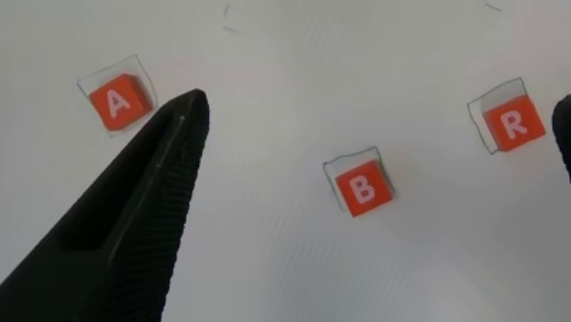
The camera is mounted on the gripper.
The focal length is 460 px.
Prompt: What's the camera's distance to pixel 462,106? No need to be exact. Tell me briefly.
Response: 31cm.

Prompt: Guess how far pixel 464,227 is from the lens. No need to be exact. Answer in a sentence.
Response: The camera is 31cm from pixel 464,227.

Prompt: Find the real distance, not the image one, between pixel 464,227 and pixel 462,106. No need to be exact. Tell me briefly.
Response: Close to 8cm.

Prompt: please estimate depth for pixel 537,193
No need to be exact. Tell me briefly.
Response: Roughly 30cm.

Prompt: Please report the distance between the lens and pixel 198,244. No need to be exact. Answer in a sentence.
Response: I'd estimate 34cm.

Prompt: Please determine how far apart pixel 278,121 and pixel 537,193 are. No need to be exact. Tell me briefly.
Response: roughly 19cm

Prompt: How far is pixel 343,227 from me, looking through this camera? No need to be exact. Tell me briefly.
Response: Somewhere near 33cm.

